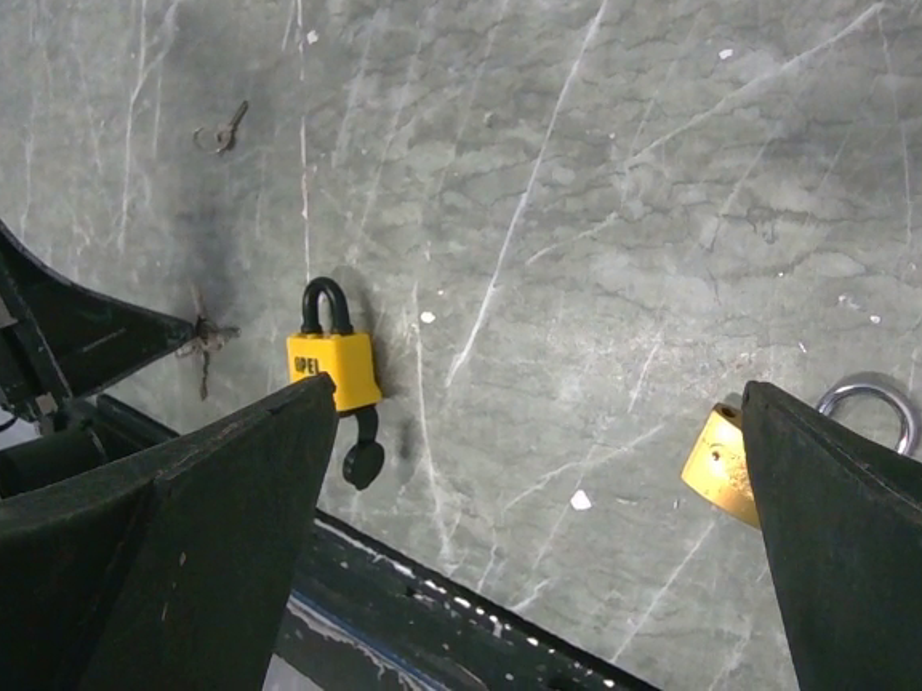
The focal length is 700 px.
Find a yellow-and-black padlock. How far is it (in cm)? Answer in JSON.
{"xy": [330, 351], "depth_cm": 32.2}
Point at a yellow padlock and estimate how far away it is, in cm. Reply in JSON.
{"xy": [716, 466], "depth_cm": 24.0}
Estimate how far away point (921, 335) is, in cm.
20.7
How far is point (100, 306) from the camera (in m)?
0.375
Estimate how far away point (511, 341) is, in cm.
29.5
